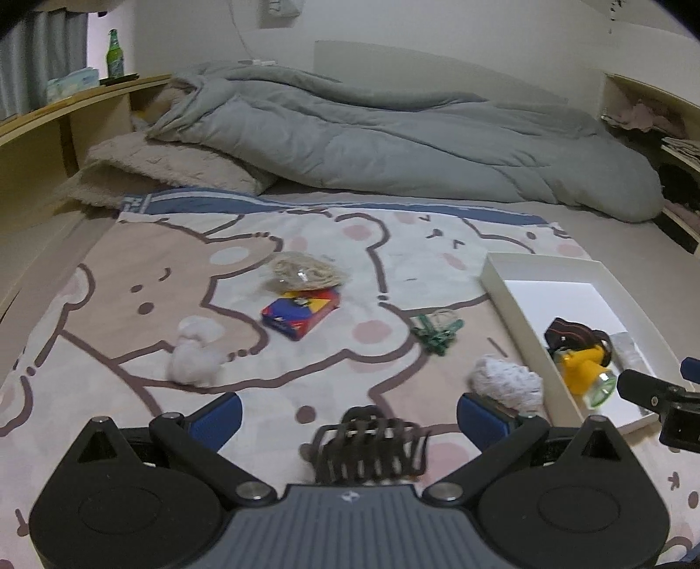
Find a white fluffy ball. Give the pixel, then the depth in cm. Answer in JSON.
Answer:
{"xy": [192, 357], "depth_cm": 30.1}

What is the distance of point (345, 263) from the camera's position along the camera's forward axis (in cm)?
49.0

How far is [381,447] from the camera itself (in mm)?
242

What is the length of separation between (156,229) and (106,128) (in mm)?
602

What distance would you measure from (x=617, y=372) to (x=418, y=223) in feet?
1.386

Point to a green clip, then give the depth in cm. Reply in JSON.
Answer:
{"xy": [438, 334], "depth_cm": 36.2}

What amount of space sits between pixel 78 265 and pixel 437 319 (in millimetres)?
538

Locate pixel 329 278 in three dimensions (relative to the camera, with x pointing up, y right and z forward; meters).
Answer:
(0.053, -0.026, 0.423)

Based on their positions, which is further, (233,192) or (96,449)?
(233,192)

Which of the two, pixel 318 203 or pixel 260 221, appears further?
pixel 318 203

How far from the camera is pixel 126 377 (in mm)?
288

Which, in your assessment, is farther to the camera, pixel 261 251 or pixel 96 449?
pixel 261 251

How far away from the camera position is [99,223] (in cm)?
53.5

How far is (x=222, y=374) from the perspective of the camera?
0.325 m

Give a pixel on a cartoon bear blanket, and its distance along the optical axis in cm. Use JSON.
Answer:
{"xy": [132, 279], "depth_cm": 41.0}

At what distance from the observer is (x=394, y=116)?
78.1 cm

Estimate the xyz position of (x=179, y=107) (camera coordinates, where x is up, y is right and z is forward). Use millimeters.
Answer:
(433, -349, 495)

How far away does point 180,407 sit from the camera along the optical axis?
0.282m

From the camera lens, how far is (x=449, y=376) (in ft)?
1.121

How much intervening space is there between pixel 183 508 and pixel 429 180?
2.632ft
